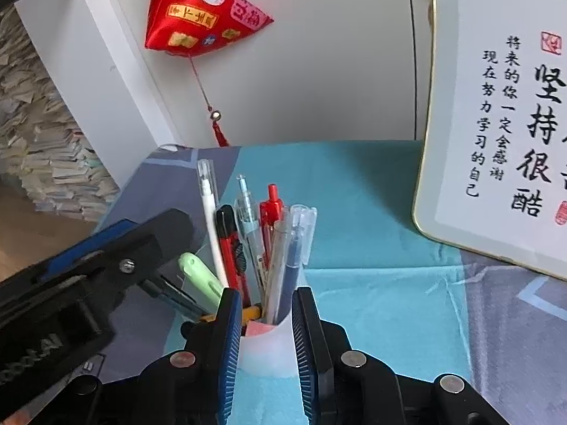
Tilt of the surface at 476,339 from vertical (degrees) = 90
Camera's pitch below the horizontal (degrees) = 46
